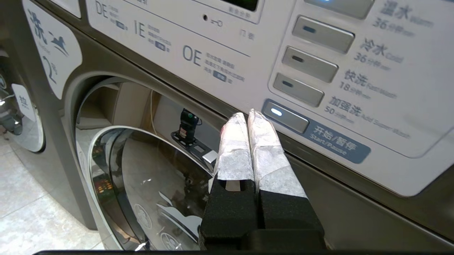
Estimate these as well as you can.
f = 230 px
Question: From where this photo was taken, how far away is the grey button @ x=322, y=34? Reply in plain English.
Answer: The grey button @ x=322, y=34 appears at a camera distance of 11 cm.

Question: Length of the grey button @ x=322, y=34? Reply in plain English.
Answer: Judging from the image, the grey button @ x=322, y=34 is about 3 cm long.

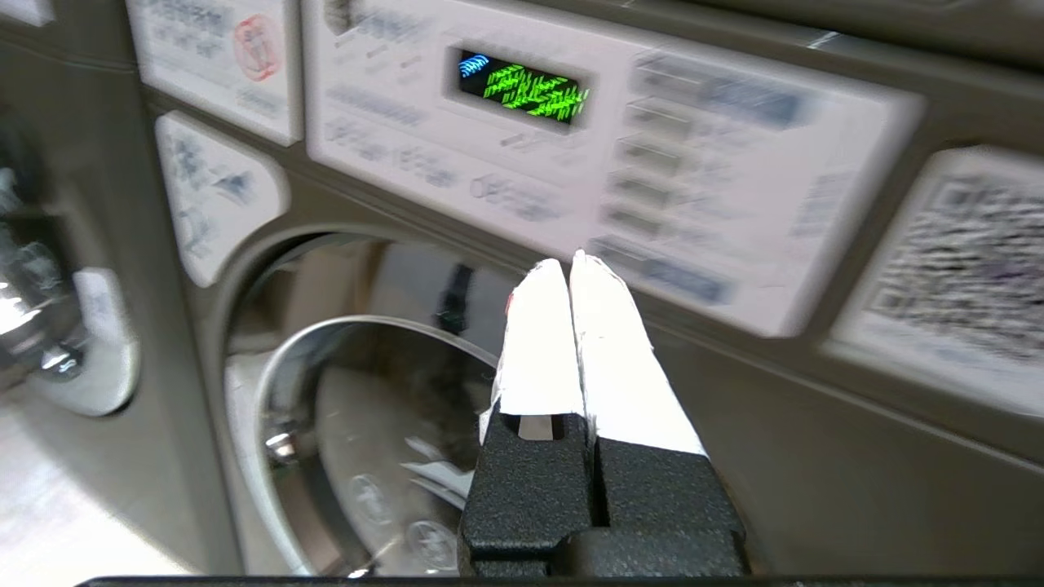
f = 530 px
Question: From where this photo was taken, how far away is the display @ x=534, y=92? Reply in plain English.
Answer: The display @ x=534, y=92 appears at a camera distance of 24 cm.

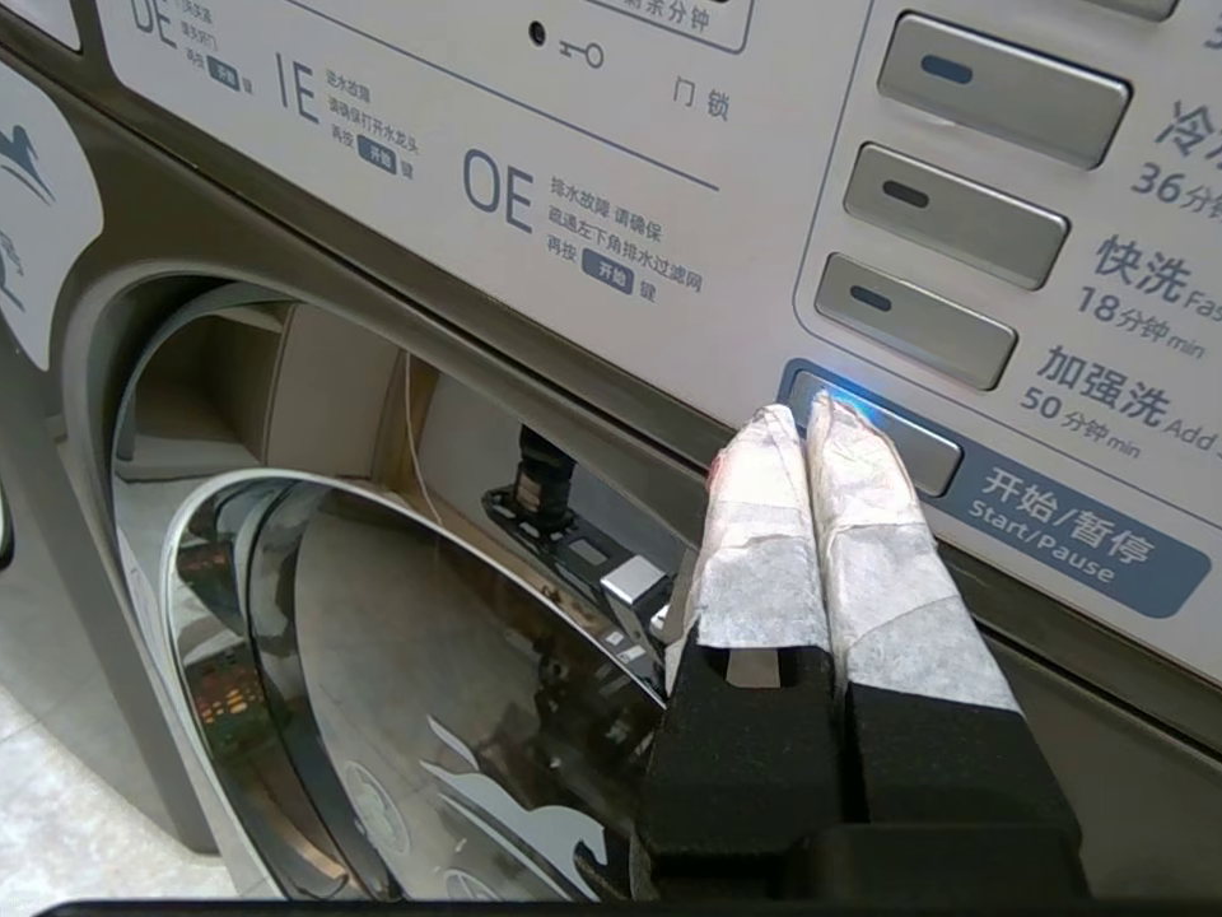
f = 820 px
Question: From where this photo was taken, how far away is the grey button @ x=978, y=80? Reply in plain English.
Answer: The grey button @ x=978, y=80 appears at a camera distance of 10 cm.

